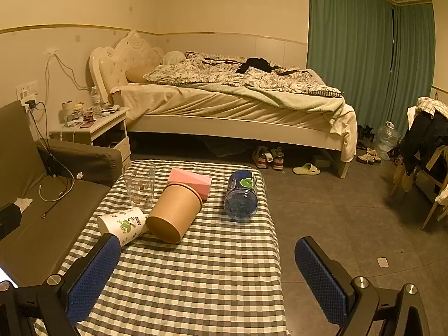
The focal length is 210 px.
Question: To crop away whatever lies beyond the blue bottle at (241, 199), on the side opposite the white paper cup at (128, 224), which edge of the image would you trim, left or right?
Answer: right

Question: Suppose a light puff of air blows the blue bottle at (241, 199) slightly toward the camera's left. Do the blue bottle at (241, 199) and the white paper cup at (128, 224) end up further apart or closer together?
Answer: closer together

